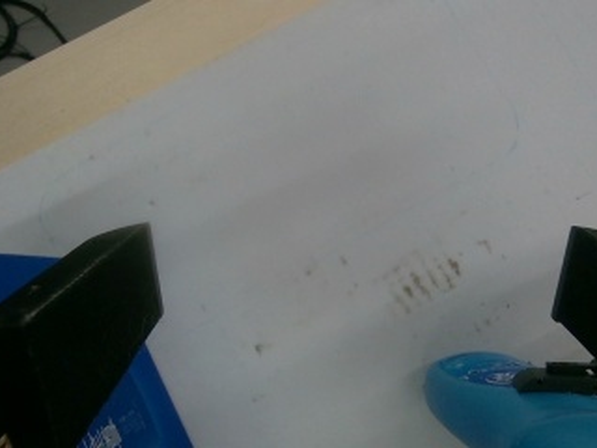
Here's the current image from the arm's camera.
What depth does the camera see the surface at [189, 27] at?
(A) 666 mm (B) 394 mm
(B)
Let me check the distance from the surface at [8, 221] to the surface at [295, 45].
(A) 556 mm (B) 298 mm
(B)
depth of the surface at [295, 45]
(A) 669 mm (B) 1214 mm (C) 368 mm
(C)
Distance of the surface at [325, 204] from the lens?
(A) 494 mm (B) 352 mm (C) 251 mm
(B)
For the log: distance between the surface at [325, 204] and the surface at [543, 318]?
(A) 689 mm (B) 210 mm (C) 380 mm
(B)
